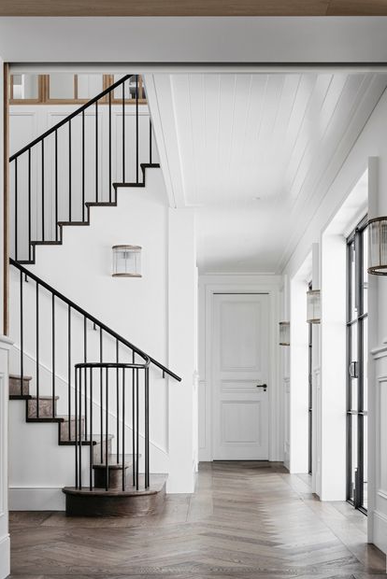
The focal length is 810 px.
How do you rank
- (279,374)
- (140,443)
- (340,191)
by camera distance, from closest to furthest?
(340,191) < (140,443) < (279,374)

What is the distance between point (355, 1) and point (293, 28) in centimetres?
29

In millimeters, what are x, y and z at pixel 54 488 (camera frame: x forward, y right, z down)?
(6063, -1042, 1497)

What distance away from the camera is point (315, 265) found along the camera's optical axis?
6989 mm

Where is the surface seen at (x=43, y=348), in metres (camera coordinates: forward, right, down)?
(6.93, -1.28, 0.51)

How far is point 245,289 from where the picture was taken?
11.4 metres

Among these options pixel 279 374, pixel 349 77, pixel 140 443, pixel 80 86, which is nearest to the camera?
pixel 349 77

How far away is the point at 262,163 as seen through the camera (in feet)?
19.4

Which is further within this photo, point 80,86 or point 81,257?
point 80,86

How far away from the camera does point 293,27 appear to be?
338 cm

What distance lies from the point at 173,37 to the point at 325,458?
158 inches

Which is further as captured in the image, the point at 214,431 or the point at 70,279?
the point at 214,431

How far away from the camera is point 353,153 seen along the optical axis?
514cm

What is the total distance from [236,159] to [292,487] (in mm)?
3428

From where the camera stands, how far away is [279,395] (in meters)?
11.1

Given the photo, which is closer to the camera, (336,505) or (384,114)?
(384,114)

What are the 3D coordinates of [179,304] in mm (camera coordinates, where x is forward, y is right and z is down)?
(7096, -119, 135)

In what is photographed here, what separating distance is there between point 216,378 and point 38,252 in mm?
4734

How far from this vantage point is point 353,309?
6.24m

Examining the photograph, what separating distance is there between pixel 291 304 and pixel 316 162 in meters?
4.00

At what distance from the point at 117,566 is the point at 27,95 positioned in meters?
6.15

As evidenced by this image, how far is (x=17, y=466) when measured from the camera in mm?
6091

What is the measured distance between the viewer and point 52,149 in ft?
27.0
